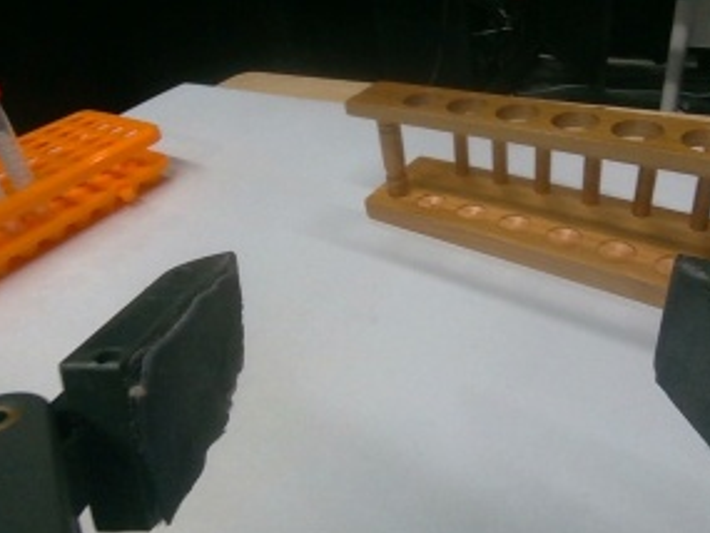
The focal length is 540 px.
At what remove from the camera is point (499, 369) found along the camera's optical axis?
25.3 cm

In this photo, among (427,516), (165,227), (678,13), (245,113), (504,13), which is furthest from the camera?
(504,13)

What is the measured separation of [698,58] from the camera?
6.051 feet

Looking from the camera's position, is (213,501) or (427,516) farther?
(213,501)

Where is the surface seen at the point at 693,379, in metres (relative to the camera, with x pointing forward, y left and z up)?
(0.081, -0.053, -0.018)

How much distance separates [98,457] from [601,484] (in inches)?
7.58

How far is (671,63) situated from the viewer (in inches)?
58.09

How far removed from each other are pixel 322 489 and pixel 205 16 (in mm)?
1485

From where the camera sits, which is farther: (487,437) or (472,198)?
(472,198)

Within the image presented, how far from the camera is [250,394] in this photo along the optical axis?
273 mm

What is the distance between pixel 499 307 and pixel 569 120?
0.336 feet

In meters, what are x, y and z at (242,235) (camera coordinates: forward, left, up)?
(0.391, 0.079, 0.022)

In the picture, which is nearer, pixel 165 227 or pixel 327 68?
pixel 165 227

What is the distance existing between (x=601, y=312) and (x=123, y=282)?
0.298 meters

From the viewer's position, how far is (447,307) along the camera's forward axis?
293mm

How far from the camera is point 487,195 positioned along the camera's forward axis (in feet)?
1.125

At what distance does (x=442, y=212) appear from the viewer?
0.339 metres

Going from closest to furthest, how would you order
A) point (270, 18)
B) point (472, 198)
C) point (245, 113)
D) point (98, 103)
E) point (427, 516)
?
1. point (427, 516)
2. point (472, 198)
3. point (245, 113)
4. point (98, 103)
5. point (270, 18)

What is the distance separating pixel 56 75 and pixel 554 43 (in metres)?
1.640

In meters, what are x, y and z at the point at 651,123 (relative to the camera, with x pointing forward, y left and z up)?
(0.239, -0.137, 0.066)

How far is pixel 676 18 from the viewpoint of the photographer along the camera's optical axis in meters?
1.409

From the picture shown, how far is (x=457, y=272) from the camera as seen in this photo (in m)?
0.314
